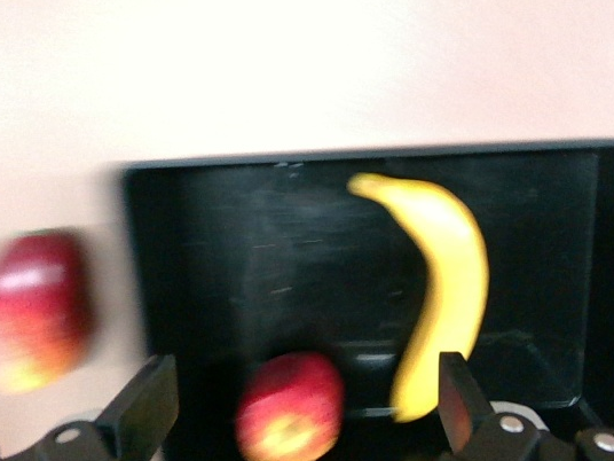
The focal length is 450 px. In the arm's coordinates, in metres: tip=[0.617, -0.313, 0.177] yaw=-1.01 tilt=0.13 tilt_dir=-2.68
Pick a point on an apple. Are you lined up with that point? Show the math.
Apple: at (291, 405)
Going straight down, the gripper lands at: (327, 225)
Gap right in the picture ≈ -0.025 m
Gap up in the picture ≈ -0.105 m
Picture right, in the arm's axes = (cos(yaw), sin(yaw)) = (cos(-1.01), sin(-1.01)) = (0.532, -0.847)
Picture up, in the arm's axes = (-sin(yaw), cos(yaw)) = (0.847, 0.532)
Move = gap right × picture right + gap up × picture up = -0.025 × (0.532, -0.847) + (-0.105) × (0.847, 0.532) = (-0.102, -0.035) m
New position = tip + move = (0.617, -0.313) + (-0.102, -0.035) = (0.515, -0.348) m
Distance to move = √((-0.102)² + (-0.035)²) = 0.108 m
Lined up (within 0.02 m)? 0.108 ≥ 0.02, so no
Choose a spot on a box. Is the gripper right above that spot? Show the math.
Box: at (254, 258)
Going straight down, the gripper lands at: (327, 225)
Gap right in the picture ≈ -0.057 m
Gap up in the picture ≈ -0.025 m
Picture right, in the arm's axes = (cos(yaw), sin(yaw)) = (cos(-1.01), sin(-1.01)) = (0.532, -0.847)
Picture up, in the arm's axes = (-sin(yaw), cos(yaw)) = (0.847, 0.532)
Move = gap right × picture right + gap up × picture up = -0.057 × (0.532, -0.847) + (-0.025) × (0.847, 0.532) = (-0.051, 0.035) m
New position = tip + move = (0.617, -0.313) + (-0.051, 0.035) = (0.566, -0.278) m
Distance to move = √((-0.051)² + 0.035²) = 0.062 m
Lined up (within 0.02 m)? 0.062 ≥ 0.02, so no
